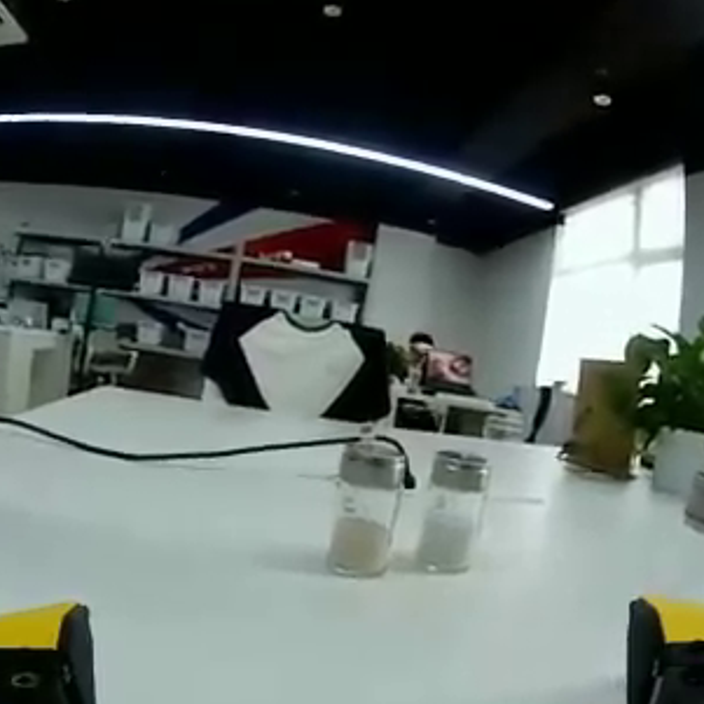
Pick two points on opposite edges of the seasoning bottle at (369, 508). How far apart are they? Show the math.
Physical size: about 4.2 cm
Endpoints: (337, 504), (397, 512)
Size in the image = sqrt((397 - 337)^2 + (512 - 504)^2) = 61 px
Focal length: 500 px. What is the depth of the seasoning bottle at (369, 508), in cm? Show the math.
Distance = focal length * physical size / size in the image = 500 * 4.2 / 61 = 34.4 cm
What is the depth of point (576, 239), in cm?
398.2
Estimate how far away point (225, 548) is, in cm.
33.7
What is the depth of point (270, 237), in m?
5.063
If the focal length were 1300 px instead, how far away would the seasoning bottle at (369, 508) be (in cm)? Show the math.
Distance = focal length * physical size / size in the image = 1300 * 4.2 / 61 = 89.5 cm
